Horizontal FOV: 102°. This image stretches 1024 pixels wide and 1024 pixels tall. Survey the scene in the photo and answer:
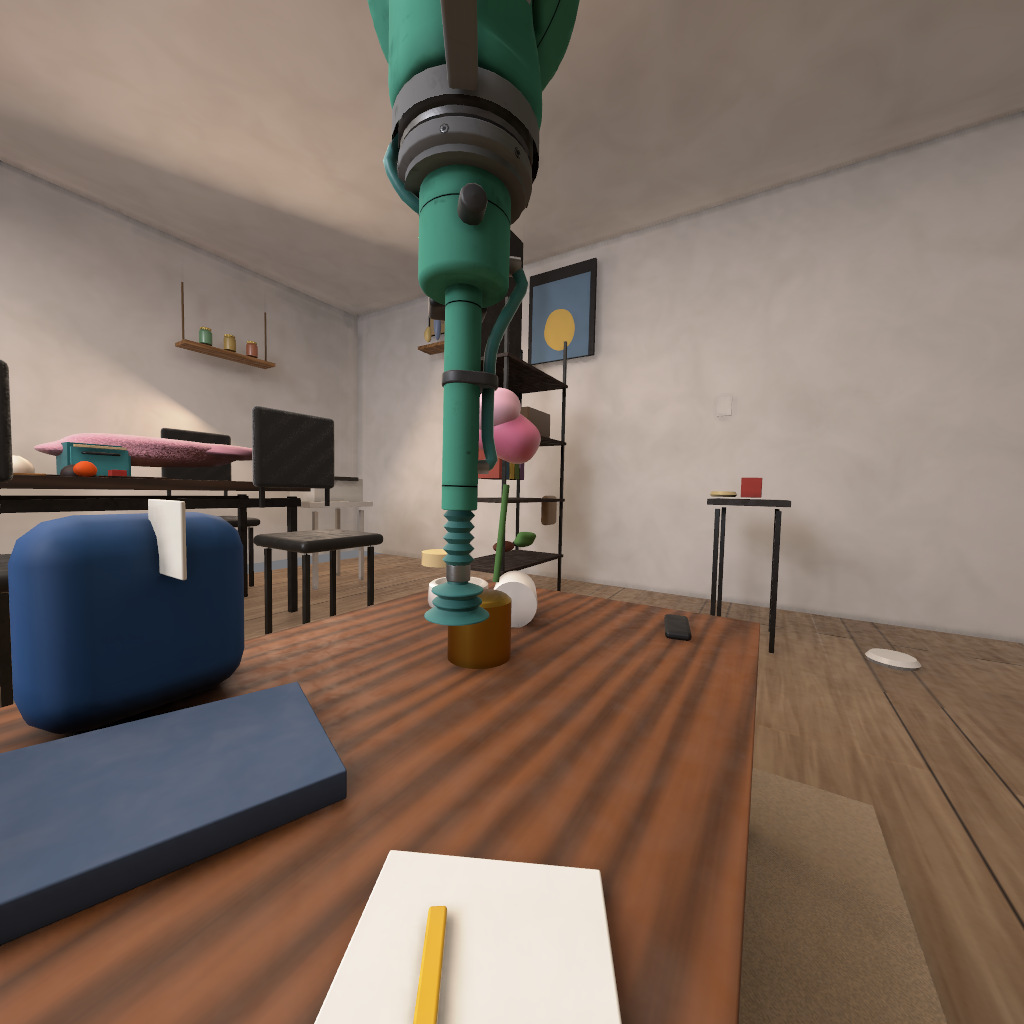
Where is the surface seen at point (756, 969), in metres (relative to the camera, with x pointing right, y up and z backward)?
(0.381, -0.712, -0.644)

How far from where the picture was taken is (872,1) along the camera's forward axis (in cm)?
167.0

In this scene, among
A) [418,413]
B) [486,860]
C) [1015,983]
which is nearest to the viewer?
[486,860]

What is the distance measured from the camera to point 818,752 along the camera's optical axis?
1.216 m

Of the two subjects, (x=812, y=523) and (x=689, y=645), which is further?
(x=812, y=523)

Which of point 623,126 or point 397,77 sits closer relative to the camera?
point 397,77

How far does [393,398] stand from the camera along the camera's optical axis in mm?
4584

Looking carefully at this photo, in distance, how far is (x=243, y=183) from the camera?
2748 mm

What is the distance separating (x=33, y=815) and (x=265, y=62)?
9.787 feet

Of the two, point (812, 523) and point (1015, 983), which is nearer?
point (1015, 983)

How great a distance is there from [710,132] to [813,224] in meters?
0.896

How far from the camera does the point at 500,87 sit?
0.170 metres

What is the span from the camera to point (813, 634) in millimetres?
2260

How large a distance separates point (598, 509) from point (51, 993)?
10.860ft

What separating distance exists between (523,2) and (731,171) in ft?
10.919

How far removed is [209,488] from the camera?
2.022 metres

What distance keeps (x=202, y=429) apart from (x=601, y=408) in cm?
340.9

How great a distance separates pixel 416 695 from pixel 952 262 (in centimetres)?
347.4

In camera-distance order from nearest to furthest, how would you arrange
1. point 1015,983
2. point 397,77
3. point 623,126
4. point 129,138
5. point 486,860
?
point 397,77
point 486,860
point 1015,983
point 623,126
point 129,138

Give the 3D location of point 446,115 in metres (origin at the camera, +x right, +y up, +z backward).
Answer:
(-0.027, 0.163, -0.170)

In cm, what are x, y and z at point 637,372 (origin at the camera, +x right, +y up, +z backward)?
(96.6, 107.4, -318.6)

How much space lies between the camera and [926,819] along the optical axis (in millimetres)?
970

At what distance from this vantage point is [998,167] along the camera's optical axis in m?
2.176
